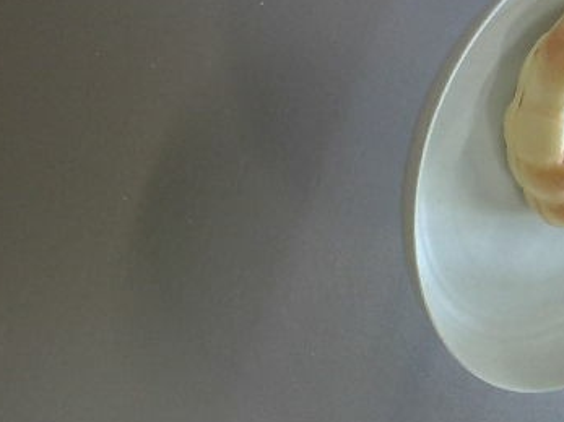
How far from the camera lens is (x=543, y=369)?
1.228 feet

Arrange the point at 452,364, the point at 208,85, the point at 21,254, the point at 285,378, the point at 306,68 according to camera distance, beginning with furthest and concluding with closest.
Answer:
the point at 452,364 > the point at 285,378 > the point at 306,68 > the point at 208,85 > the point at 21,254

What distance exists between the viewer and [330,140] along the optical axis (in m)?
0.386

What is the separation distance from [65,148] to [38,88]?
2.7 cm

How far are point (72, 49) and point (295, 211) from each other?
13.7 cm

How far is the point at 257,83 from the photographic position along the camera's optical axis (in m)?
0.358

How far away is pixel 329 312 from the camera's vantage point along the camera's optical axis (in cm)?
40.7

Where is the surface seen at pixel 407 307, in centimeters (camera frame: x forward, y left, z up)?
(43.6, -7.1, -5.5)

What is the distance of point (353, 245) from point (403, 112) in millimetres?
76

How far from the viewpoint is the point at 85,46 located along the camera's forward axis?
1.023ft

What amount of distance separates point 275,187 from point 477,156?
96 millimetres

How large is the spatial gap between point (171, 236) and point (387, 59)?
147 millimetres

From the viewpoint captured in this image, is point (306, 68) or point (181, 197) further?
point (306, 68)

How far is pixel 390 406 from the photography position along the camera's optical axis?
0.444m

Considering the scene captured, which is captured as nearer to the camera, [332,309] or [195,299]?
[195,299]

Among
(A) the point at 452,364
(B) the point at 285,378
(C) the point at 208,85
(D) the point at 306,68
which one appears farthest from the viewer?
(A) the point at 452,364

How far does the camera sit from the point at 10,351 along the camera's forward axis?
318 millimetres

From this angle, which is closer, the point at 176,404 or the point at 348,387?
the point at 176,404

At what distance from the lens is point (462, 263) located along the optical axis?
0.356 meters

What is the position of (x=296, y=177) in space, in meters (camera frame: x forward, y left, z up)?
(0.380, -0.007, 0.017)

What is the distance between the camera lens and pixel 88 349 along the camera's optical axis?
33.7 cm

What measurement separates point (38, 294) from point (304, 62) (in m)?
0.166

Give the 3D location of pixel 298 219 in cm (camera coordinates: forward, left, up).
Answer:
(38.5, -0.8, -0.5)
